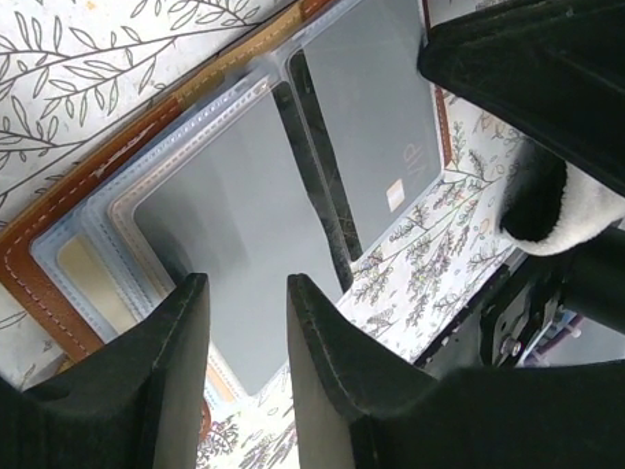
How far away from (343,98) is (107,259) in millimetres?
86

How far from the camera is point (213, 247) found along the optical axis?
16.0 centimetres

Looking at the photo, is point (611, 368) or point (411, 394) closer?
point (611, 368)

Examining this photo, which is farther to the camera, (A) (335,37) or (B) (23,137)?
(A) (335,37)

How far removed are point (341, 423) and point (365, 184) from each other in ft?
0.479

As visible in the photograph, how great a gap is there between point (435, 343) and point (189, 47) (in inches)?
9.35

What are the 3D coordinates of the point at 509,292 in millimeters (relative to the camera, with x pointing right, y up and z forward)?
(115, -34, 363)

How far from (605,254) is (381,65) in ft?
0.867

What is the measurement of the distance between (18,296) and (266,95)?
0.080 m

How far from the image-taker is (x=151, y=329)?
10.0 centimetres

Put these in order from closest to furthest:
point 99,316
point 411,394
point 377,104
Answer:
point 411,394
point 99,316
point 377,104

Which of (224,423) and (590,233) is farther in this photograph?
(590,233)

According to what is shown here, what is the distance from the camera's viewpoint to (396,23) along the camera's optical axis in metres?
0.185

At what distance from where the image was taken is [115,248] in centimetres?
13.8

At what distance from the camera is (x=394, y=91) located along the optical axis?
19.6cm

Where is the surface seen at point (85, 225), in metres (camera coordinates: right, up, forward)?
(-0.052, 0.002, 0.130)

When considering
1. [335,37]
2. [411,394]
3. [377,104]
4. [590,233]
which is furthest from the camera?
[590,233]

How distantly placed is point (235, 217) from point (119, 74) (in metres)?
0.051

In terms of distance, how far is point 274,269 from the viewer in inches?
7.18

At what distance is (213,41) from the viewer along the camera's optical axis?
144mm

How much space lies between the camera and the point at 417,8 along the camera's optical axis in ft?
0.624

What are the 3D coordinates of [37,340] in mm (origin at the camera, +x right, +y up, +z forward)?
(-67, -26, 139)

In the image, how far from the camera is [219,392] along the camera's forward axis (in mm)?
189
